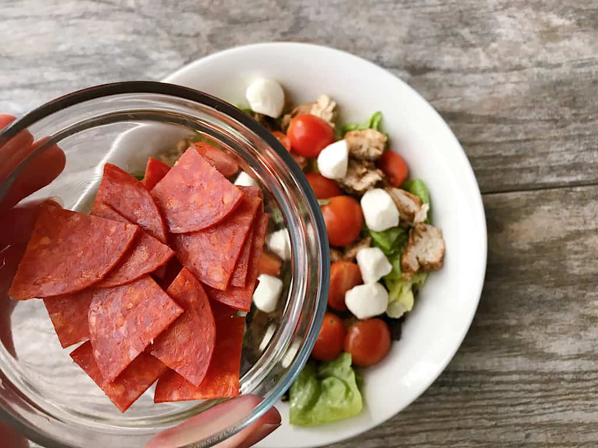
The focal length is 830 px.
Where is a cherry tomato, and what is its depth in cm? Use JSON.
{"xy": [343, 220], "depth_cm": 44.7}
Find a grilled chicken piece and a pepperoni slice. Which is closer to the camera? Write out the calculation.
Grilled chicken piece: pixel (423, 250), depth ≈ 44.3 cm
Pepperoni slice: pixel (69, 252), depth ≈ 33.4 cm
Compare the depths: 33.4 < 44.3
Closer to the camera: pepperoni slice
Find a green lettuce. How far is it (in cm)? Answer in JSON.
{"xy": [324, 393], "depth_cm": 43.7}
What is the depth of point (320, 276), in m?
0.350
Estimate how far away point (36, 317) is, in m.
0.354
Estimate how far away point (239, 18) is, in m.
0.465
